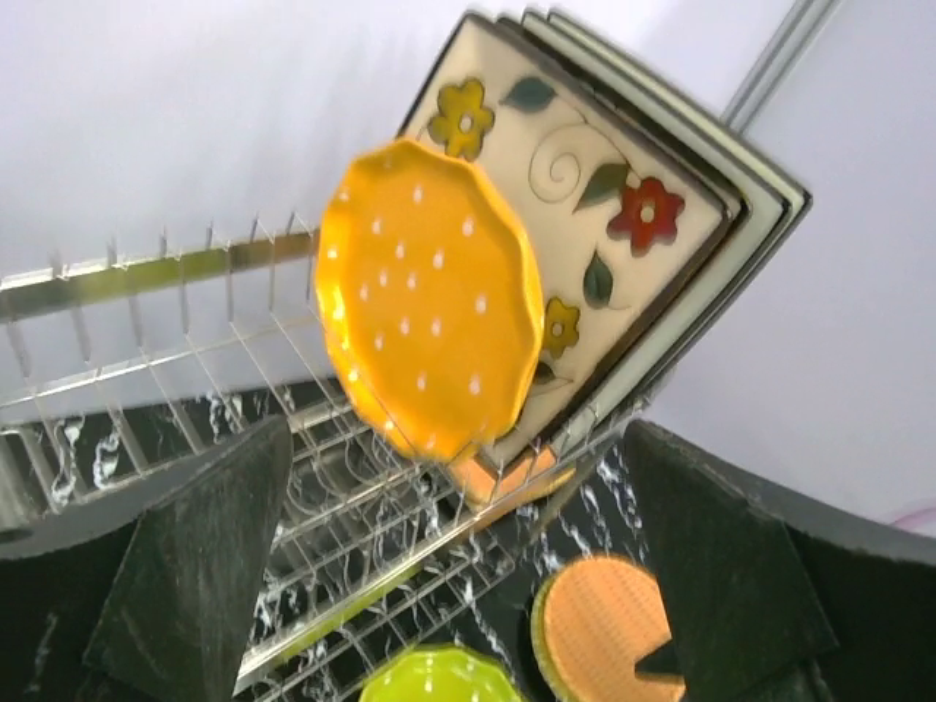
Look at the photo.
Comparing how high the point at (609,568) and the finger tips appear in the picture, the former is lower.
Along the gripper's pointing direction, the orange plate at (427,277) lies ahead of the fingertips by 18.1 cm.
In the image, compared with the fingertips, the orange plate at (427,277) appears higher.
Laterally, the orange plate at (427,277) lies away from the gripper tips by 2.5 cm to the left.
